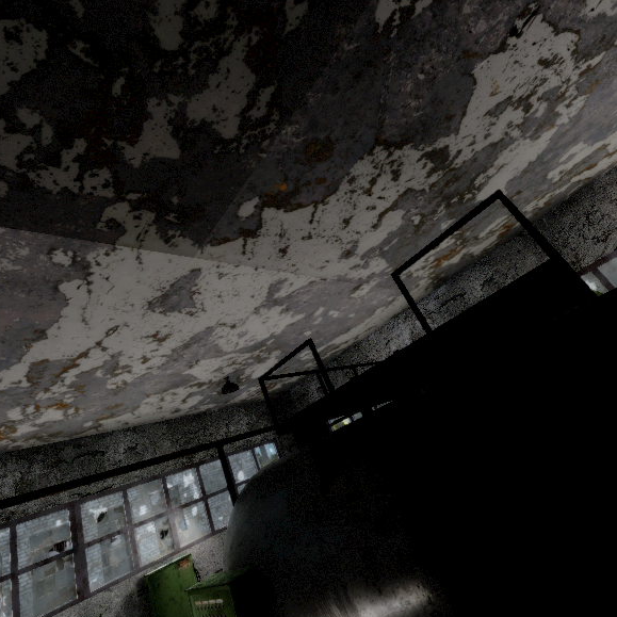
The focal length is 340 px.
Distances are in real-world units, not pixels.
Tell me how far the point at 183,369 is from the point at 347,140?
7195 mm

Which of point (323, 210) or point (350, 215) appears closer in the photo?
point (323, 210)

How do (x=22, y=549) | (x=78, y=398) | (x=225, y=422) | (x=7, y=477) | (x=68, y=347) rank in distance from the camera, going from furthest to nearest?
(x=22, y=549), (x=225, y=422), (x=7, y=477), (x=78, y=398), (x=68, y=347)

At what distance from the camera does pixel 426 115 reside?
16.2ft

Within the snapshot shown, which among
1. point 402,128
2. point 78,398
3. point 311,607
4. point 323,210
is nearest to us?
point 311,607

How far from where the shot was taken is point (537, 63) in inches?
195

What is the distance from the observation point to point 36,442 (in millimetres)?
9570

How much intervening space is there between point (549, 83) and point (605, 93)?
1729mm

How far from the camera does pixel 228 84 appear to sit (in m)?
3.47

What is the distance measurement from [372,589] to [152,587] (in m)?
9.12

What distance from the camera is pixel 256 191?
4.83 metres

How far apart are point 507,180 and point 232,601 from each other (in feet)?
29.2

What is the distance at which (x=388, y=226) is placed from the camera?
23.3 ft

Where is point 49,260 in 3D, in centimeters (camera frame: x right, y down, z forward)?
(-342, -64, 438)

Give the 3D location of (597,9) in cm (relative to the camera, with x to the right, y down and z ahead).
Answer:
(369, -383, 458)

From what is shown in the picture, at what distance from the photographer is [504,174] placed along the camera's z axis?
23.6ft

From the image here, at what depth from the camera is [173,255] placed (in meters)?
5.24

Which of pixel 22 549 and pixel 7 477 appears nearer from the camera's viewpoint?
pixel 7 477

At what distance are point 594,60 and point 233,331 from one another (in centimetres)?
814

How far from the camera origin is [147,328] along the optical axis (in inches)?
266

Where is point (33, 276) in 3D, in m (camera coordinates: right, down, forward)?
(-3.73, -0.44, 4.49)

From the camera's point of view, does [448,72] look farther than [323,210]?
No

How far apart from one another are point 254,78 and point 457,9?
235 cm
